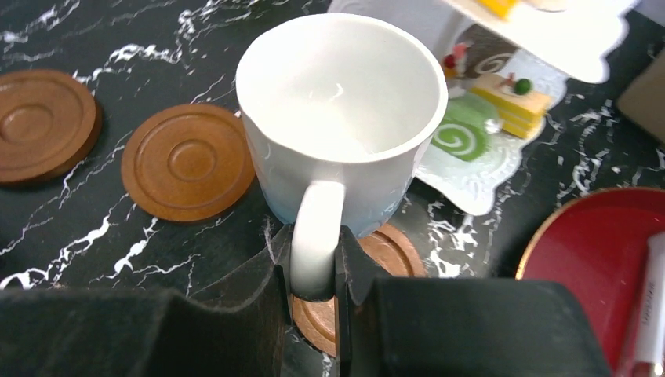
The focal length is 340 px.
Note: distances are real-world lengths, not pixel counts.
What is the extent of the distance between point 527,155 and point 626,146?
0.12m

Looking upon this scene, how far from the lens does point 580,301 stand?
0.28m

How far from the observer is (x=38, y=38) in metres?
0.33

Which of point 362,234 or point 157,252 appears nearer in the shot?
point 362,234

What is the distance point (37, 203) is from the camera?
26.6 centimetres

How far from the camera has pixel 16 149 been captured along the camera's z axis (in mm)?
272

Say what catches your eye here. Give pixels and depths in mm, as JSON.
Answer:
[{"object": "black marbled bench", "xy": [118, 32], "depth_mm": 339}, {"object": "green swirl pastry", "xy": [459, 136], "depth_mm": 298}, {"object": "white mug", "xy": [341, 110], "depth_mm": 188}, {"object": "white cake stand", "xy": [470, 195], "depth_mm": 292}, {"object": "brown coaster", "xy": [398, 250], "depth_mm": 274}, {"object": "red tray", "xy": [588, 251], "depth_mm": 298}]

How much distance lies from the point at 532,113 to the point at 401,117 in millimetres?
193

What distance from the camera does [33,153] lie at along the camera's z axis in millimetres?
272

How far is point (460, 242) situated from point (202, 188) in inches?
8.72

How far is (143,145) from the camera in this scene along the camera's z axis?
0.28m

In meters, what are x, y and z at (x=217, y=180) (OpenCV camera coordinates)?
(-0.095, -0.010, 0.280)

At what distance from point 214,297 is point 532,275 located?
290mm

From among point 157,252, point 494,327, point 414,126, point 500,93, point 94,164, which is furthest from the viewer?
point 500,93

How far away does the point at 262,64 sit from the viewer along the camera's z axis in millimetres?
149

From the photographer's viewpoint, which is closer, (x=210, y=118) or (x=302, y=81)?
(x=302, y=81)

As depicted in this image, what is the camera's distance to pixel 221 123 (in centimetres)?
29.8

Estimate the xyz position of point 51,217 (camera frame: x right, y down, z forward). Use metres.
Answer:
(-0.220, 0.020, 0.263)
